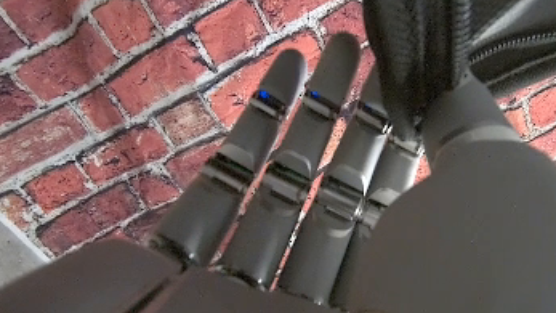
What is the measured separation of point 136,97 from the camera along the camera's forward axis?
605mm

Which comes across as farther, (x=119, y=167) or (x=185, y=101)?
(x=119, y=167)

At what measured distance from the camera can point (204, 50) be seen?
1.773ft

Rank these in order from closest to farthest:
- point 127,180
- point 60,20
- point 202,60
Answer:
1. point 202,60
2. point 60,20
3. point 127,180

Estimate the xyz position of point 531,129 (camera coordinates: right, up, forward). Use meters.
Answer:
(0.459, 0.049, 0.587)

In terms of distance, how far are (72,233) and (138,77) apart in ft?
1.073

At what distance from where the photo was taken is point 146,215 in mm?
717

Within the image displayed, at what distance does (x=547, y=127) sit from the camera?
58.5 cm

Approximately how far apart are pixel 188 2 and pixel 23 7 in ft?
0.842

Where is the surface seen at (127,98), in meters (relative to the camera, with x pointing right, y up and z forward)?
(-0.222, 0.076, 0.614)

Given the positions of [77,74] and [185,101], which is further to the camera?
[77,74]

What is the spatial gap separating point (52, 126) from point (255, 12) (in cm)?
38.5

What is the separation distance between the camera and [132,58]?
574 millimetres

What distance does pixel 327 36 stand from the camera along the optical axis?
0.556 meters

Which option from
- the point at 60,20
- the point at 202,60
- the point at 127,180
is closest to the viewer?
the point at 202,60

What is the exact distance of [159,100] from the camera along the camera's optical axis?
59.2cm

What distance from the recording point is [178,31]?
0.531m

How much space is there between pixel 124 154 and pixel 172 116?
0.444 ft

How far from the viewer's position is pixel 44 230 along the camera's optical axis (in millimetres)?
720

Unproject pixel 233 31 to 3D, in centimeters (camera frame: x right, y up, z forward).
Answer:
(-5.5, 15.6, 53.7)

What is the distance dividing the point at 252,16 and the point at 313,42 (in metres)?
0.092

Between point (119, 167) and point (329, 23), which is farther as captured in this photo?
point (119, 167)

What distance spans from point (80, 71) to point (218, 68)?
0.779ft
